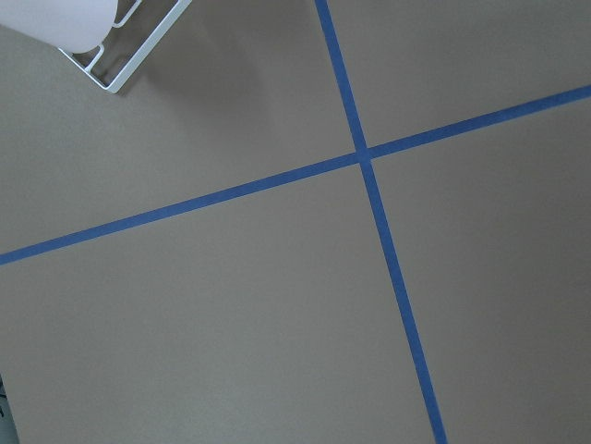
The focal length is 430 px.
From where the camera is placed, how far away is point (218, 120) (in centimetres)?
39.0

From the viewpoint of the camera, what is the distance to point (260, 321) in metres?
0.39

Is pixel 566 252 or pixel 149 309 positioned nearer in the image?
pixel 566 252

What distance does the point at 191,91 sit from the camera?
392mm

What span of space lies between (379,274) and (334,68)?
184 millimetres

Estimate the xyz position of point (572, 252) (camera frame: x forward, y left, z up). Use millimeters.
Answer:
(358, -231, -23)

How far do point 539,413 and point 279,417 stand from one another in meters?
0.23

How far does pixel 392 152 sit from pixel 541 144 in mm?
122

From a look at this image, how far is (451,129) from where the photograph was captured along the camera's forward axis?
1.200 feet

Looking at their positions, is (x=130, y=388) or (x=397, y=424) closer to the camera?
(x=397, y=424)

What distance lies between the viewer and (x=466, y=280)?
14.53 inches

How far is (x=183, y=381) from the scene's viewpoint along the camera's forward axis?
0.40 metres

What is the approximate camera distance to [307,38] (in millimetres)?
378

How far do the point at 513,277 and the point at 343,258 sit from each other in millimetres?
144

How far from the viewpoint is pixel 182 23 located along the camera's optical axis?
1.282 ft

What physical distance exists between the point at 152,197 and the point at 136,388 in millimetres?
182

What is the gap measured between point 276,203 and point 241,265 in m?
0.07

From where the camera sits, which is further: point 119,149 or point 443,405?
point 119,149

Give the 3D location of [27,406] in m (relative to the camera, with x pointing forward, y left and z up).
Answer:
(0.425, 0.267, -0.181)

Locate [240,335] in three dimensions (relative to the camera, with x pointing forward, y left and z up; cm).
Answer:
(39.5, 5.1, -10.2)

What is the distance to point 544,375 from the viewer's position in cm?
36.4
